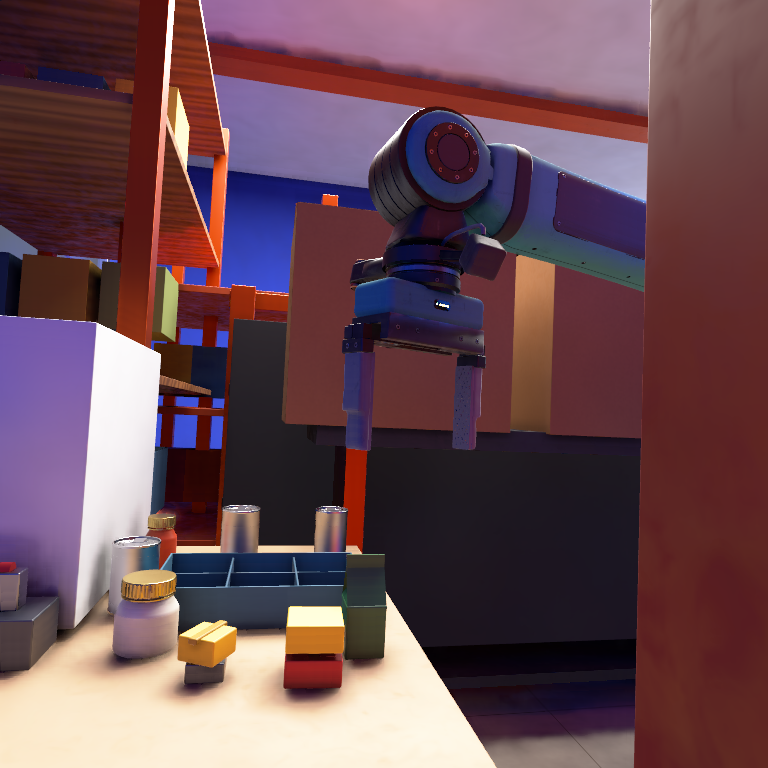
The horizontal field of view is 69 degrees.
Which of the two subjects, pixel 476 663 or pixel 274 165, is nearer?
pixel 476 663

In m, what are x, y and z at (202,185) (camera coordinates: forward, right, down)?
(4.680, -1.527, -1.671)

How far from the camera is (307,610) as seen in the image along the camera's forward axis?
0.57m

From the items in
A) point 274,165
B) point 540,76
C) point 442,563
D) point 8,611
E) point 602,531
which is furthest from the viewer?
point 274,165

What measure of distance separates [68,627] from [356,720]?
350 millimetres

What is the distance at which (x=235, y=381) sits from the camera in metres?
1.60

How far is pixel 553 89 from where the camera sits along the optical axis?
132.21 inches

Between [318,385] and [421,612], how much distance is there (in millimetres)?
866

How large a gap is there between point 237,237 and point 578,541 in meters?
3.89

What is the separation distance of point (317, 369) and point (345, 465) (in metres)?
0.24

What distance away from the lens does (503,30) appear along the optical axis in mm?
2868

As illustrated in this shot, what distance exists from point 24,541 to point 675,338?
659mm

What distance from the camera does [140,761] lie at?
40.7 centimetres

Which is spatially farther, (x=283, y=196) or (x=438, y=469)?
(x=283, y=196)

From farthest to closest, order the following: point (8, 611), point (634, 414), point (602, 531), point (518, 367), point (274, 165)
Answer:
point (274, 165)
point (602, 531)
point (518, 367)
point (634, 414)
point (8, 611)

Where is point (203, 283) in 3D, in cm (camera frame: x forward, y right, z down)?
(464.8, -150.9, -84.0)

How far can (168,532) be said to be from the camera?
865 millimetres

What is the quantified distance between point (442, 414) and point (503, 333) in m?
0.24

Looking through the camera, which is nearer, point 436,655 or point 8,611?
point 8,611

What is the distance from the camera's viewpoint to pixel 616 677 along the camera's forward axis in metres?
1.83

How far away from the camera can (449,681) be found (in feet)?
5.63

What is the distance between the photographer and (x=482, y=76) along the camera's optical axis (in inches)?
128.46

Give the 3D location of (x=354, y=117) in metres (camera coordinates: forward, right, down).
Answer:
(3.783, -0.201, -1.813)
